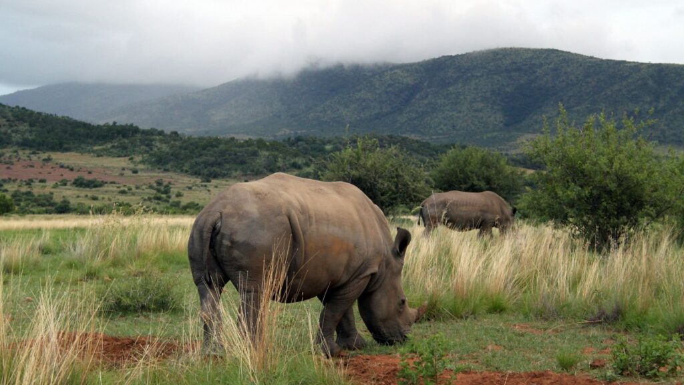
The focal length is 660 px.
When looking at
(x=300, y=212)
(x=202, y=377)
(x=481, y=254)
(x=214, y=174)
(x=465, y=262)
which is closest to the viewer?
(x=202, y=377)

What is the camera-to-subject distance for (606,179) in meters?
13.2

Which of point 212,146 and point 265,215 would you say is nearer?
point 265,215

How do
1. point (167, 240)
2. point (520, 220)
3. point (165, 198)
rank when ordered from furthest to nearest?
point (165, 198)
point (520, 220)
point (167, 240)

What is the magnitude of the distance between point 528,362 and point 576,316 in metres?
2.44

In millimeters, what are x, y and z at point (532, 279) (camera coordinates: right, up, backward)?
(2968, -1357, -10195)

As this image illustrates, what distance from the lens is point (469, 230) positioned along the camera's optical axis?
2008 centimetres

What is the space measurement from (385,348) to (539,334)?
6.73 ft

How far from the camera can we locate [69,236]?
714 inches

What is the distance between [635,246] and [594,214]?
1.81 meters

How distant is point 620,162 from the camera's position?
13.0 m

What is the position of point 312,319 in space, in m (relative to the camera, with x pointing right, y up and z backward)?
(-0.38, -1.63, -8.46)

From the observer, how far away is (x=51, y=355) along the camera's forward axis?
472 cm

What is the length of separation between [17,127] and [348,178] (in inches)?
2250

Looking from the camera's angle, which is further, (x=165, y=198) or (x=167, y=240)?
(x=165, y=198)

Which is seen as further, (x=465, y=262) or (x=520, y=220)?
(x=520, y=220)

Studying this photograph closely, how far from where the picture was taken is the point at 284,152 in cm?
6344

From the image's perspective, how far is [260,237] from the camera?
5.73 m

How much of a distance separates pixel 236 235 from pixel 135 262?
7891 mm

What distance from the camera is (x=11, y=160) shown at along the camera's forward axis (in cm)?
6012

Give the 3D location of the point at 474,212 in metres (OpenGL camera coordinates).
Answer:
(3.83, -0.57, -18.94)

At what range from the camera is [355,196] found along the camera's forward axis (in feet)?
23.3

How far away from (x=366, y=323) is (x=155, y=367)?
2.77 meters
